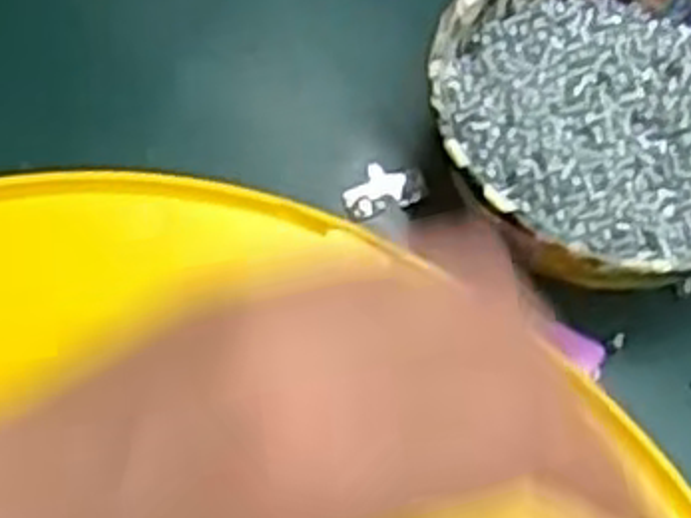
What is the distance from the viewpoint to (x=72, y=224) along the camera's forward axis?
357 mm

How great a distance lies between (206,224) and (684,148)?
5.96 inches

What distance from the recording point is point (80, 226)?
0.357 m

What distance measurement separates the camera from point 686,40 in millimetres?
428

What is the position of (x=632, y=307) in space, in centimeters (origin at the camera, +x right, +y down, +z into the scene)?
(8.9, 1.5, 41.7)

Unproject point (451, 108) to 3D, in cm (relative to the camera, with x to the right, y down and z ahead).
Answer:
(3.3, -4.8, 41.3)

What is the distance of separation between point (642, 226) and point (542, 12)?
8.0cm

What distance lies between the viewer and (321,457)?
21.9 cm

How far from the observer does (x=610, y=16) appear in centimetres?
43.3

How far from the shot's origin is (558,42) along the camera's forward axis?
0.425 metres

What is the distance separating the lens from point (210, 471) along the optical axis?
0.712ft

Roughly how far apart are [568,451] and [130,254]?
0.166 metres

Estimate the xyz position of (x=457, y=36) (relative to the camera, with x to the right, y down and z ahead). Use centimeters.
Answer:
(3.5, -7.0, 41.1)

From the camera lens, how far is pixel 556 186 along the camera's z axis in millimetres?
401

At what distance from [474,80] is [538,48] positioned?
0.026 m

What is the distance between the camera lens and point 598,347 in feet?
1.341
